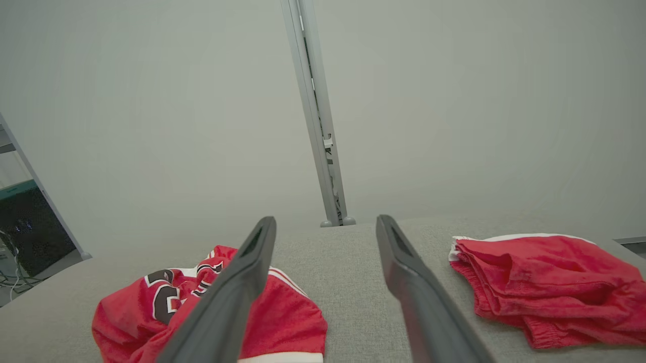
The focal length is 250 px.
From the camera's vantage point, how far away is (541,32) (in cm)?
52.9

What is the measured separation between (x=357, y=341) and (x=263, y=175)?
0.566 metres

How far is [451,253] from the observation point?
291 mm

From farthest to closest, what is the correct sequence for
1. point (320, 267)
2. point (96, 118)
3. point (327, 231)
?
point (96, 118)
point (327, 231)
point (320, 267)

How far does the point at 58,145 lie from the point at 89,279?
60.3cm

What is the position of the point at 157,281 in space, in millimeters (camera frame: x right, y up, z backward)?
(-153, -92, -229)

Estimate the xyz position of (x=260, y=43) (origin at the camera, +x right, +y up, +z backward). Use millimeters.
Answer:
(-153, 346, -618)

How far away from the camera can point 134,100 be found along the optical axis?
0.695 meters

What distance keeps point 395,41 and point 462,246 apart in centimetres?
51.0

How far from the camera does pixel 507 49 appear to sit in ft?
1.811

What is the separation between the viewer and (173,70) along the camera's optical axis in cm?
65.9

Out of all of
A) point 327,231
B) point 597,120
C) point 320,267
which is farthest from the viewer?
point 597,120

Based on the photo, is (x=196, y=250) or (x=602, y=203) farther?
(x=602, y=203)

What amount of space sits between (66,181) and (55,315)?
67.6cm

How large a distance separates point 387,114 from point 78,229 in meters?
1.125

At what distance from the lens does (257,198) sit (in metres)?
0.754

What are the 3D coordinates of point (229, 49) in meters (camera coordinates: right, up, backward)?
(-0.234, 0.337, -0.629)

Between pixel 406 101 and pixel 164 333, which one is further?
pixel 406 101

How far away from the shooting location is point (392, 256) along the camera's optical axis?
85mm

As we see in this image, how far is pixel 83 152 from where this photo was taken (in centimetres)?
76.5

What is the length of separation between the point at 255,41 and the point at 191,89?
22.1 cm

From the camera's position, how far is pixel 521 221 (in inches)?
14.80
